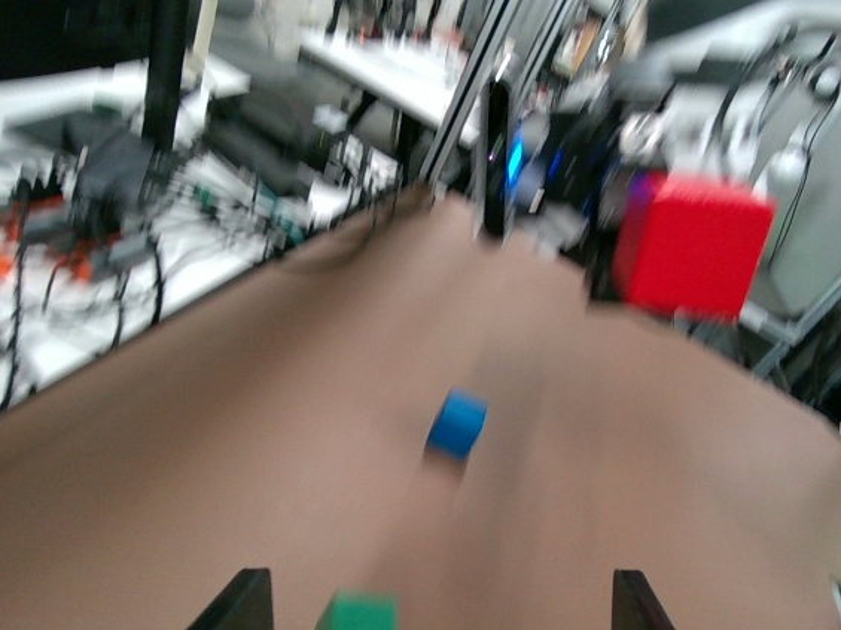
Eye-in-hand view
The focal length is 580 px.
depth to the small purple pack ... No small purple pack visible.
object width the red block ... 6.9 centimetres.
